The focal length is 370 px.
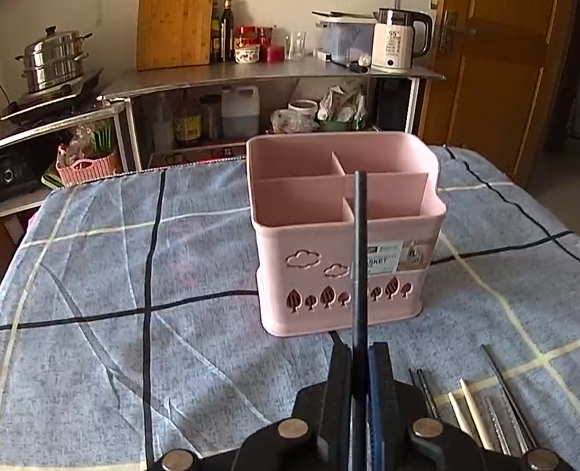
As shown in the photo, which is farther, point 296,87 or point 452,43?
point 296,87

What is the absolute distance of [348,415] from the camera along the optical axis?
0.084 m

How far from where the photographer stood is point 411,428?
2.88 inches

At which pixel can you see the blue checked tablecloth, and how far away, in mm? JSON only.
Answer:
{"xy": [120, 326], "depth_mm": 314}

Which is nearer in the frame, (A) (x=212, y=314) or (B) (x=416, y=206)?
(B) (x=416, y=206)

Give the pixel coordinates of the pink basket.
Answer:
[345,235]

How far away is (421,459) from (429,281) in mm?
309

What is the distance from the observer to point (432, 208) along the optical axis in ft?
0.938

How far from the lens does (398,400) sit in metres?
0.085

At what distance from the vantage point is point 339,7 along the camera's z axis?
1407 millimetres

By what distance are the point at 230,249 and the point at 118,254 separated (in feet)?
0.450

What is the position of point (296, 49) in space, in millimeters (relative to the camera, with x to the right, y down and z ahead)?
(-1, -769, 1417)

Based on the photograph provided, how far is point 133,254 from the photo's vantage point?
399mm

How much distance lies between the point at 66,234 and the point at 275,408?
1.218 ft

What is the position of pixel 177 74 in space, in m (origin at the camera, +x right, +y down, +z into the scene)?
(-0.419, -0.568, 1.211)

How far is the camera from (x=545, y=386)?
0.238 meters

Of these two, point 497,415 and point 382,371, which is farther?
point 497,415

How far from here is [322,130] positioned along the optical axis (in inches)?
60.64

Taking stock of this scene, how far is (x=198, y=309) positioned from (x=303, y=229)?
14.0 cm
